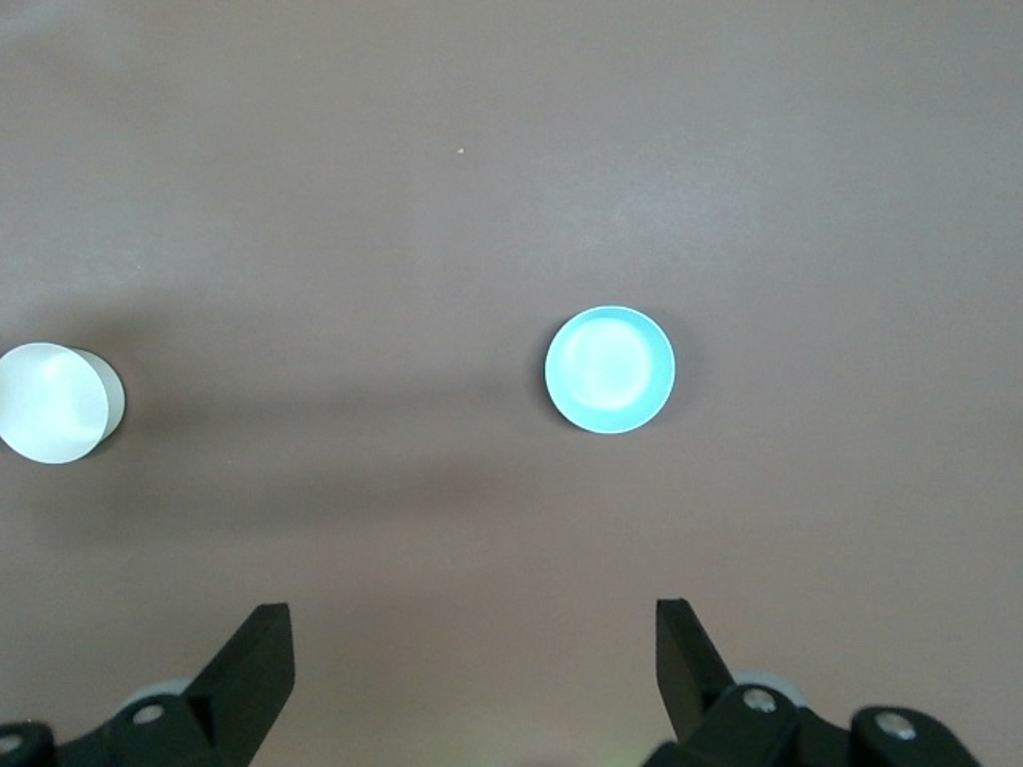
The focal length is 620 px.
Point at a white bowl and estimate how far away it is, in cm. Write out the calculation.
Position in the image: (58, 403)
Edges: (63, 345), (63, 462)
Size in pixels = 462 - 345 = 117 px
Real size ~ 11.1 cm
Depth = focal length * real size / size in pixels = 620 * 11.1 / 117 = 58.8 cm
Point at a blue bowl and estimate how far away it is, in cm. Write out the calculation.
Position in the image: (609, 368)
Edges: (544, 369), (675, 369)
Size in pixels = 675 - 544 = 131 px
Real size ~ 12.3 cm
Depth = focal length * real size / size in pixels = 620 * 12.3 / 131 = 58.2 cm
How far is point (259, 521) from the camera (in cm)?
65.3
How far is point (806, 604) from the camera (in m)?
0.64
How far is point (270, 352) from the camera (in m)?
0.62
